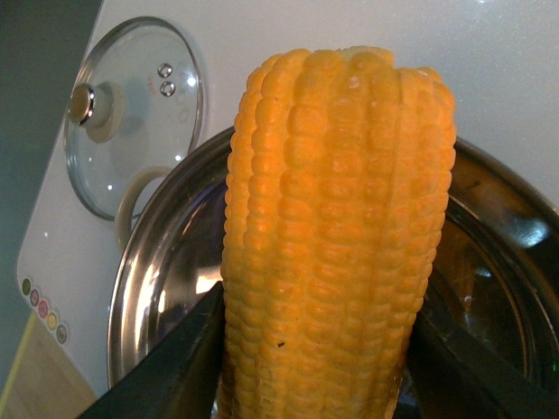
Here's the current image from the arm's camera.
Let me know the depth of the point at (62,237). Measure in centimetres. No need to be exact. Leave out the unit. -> 49
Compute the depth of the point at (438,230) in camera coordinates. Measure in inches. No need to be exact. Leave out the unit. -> 3
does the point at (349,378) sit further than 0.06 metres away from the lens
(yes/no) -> Yes
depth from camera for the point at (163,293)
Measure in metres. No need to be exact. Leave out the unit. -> 0.22
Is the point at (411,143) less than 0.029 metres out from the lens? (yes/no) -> No
